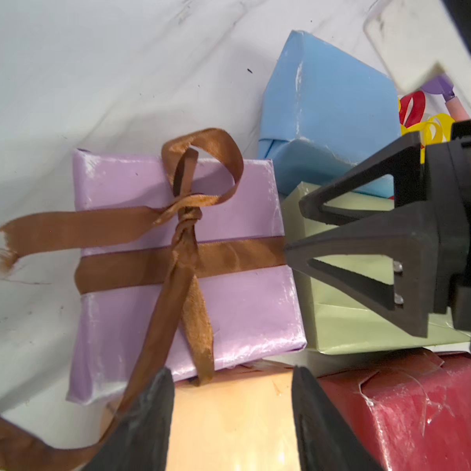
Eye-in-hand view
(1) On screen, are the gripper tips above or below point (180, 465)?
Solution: above
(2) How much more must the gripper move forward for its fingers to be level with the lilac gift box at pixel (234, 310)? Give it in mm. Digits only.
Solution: 66
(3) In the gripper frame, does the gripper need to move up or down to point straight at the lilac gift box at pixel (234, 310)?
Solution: down
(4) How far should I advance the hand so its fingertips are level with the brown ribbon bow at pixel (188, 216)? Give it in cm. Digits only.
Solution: 7.8
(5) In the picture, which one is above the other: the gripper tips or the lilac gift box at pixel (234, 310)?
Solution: the lilac gift box at pixel (234, 310)
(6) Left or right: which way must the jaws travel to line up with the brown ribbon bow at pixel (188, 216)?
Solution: left
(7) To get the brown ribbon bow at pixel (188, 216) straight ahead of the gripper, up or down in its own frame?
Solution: up
